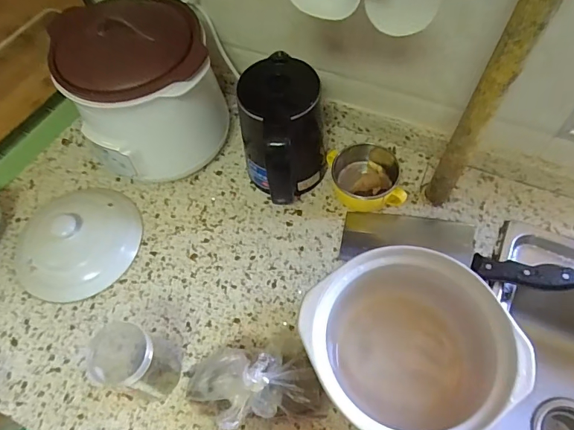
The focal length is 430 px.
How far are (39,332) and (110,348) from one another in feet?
0.338

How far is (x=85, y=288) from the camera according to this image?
0.611 metres

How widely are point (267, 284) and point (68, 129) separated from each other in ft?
1.529

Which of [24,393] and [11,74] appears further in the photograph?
[11,74]

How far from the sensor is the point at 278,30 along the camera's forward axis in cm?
65.4

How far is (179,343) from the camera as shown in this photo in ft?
1.844

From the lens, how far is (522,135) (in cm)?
58.2

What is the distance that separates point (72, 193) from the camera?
2.271ft

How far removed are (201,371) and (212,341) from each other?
64mm

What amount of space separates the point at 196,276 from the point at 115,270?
0.392 ft

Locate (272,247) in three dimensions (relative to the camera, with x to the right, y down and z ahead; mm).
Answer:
(-22, 47, 620)

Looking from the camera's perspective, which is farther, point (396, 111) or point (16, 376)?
point (396, 111)

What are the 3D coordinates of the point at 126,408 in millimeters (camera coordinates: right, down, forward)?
(-196, 237, 526)

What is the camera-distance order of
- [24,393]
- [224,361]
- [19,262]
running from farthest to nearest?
[19,262], [24,393], [224,361]

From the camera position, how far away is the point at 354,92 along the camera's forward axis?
66.2 centimetres

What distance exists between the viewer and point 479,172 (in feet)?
2.149

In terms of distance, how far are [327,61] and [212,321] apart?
41.5 cm

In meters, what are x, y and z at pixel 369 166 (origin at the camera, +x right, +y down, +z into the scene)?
(0.124, -0.073, 0.645)

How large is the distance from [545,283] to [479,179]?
18.4 centimetres

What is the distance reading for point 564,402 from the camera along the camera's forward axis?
0.673 metres

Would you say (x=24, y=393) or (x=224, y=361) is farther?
(x=24, y=393)

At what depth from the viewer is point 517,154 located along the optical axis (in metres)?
0.610

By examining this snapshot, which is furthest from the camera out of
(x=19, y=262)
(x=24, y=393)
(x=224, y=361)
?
(x=19, y=262)
